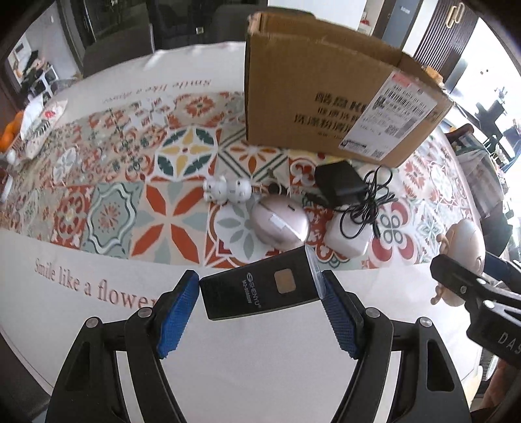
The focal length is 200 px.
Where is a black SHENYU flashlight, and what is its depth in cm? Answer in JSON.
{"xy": [260, 291], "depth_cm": 9.6}
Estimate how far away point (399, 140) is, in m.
0.192
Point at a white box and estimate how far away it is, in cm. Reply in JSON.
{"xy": [351, 247], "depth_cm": 17.9}
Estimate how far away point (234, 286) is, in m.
0.101
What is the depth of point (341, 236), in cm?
17.8
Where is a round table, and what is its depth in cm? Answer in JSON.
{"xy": [228, 374], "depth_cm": 15.5}
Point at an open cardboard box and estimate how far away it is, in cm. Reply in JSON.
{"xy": [329, 94], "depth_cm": 15.6}
